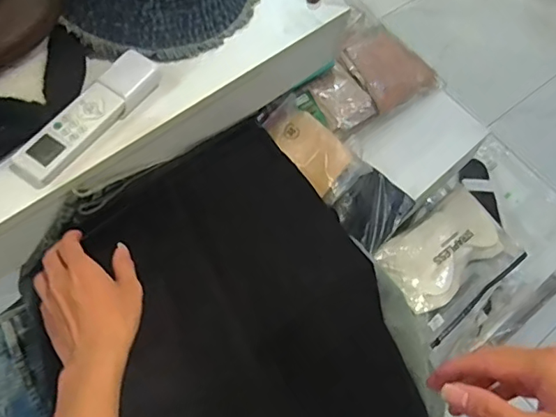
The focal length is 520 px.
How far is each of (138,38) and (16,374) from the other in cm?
46.0

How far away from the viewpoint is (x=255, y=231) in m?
0.809

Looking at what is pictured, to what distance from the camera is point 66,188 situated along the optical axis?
59.4 centimetres

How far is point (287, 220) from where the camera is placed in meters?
0.817

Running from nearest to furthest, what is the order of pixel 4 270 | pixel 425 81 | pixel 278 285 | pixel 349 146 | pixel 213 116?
pixel 4 270 < pixel 213 116 < pixel 278 285 < pixel 349 146 < pixel 425 81

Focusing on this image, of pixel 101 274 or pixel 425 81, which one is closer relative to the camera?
pixel 101 274

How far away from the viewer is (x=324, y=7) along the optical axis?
0.730 meters

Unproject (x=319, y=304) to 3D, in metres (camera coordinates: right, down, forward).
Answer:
(0.066, 0.153, 0.829)

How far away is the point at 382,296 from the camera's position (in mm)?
864

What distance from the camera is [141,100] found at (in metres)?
0.635

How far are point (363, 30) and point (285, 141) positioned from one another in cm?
31.9

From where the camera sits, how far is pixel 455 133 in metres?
1.014

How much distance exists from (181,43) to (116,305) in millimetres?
353

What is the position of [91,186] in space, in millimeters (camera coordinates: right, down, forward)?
(-214, -25, 614)

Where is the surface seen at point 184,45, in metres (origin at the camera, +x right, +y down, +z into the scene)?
(-0.119, -0.209, 0.674)

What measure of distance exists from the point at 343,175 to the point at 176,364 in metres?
0.393

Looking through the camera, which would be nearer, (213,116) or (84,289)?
(84,289)

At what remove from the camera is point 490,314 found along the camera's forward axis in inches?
43.93

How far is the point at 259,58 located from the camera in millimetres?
708

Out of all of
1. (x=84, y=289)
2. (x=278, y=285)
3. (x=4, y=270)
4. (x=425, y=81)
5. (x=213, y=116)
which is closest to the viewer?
(x=84, y=289)

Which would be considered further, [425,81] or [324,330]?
[425,81]

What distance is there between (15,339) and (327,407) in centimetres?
47.2

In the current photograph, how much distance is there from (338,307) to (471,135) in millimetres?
459
